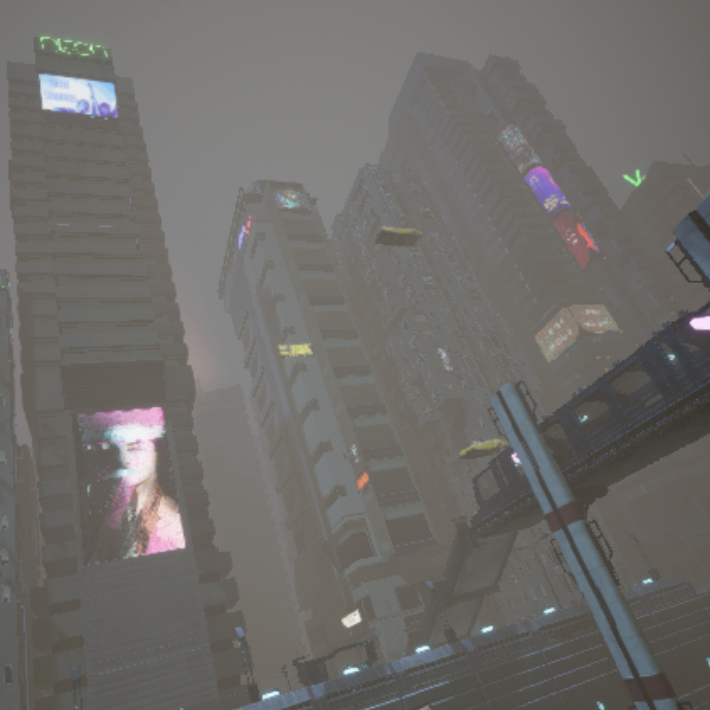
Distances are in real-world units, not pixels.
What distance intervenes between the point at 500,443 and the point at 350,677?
74.5 feet

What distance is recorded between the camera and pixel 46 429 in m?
48.7

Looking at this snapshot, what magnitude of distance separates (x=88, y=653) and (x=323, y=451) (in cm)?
3483

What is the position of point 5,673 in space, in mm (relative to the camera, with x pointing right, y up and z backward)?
(-26000, -23728, -35289)

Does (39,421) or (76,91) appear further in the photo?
(76,91)

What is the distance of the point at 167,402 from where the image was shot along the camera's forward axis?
55558 mm

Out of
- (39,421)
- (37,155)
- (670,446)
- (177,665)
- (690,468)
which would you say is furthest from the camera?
(690,468)

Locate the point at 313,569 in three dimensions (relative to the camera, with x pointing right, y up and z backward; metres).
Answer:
(-5.70, -29.30, -69.68)

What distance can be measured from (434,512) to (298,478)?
21.2m

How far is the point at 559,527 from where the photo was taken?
1214 inches

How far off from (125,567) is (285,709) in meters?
18.7

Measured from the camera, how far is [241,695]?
41.3m

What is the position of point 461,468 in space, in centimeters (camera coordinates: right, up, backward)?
(1491, -1659, -7675)

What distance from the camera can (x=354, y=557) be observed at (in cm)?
6015

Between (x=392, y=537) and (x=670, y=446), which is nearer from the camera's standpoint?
(x=670, y=446)

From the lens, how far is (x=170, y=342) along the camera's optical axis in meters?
60.4

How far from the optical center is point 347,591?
6101cm

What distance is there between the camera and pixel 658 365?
27303 mm

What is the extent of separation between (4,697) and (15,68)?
268 feet

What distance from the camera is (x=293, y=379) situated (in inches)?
2904

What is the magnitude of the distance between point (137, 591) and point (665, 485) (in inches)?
2833

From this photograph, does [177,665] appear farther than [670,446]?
Yes

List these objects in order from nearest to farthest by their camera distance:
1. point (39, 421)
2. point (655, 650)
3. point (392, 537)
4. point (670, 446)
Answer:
point (670, 446) < point (655, 650) < point (39, 421) < point (392, 537)
